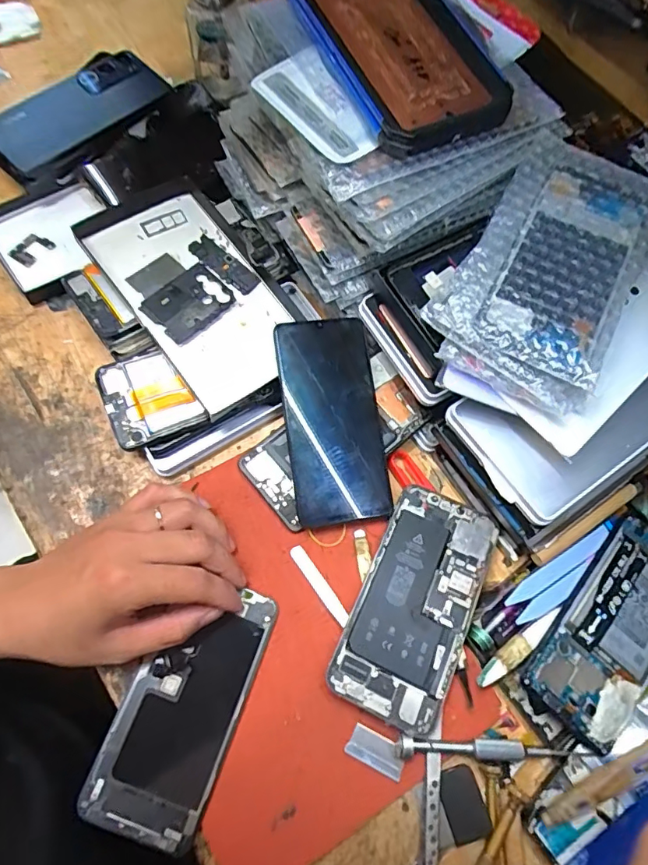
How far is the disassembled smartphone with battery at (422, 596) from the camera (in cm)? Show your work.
Opposite edges: (464, 505), (374, 717)
Real size parallel to the image plane ≈ 16.1 cm
Size in pixels = √((464 - 374)² + (717 - 505)²) = 230 px
Focal length ≈ 490 px
Depth = focal length × real size / size in pixels = 490 × 16.1 / 230 = 34.3 cm
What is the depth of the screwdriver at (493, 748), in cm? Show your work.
Opposite edges: (397, 746), (569, 753)
Real size parallel to the image plane ≈ 11.2 cm
Size in pixels = √((569 - 397)² + (753 - 746)²) = 172 px
Depth = focal length × real size / size in pixels = 490 × 11.2 / 172 = 31.9 cm
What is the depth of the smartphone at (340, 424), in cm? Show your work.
Opposite edges: (316, 320), (347, 523)
Real size parallel to the image plane ≈ 15.6 cm
Size in pixels = √((347 - 316)² + (523 - 320)²) = 205 px
Depth = focal length × real size / size in pixels = 490 × 15.6 / 205 = 37.3 cm
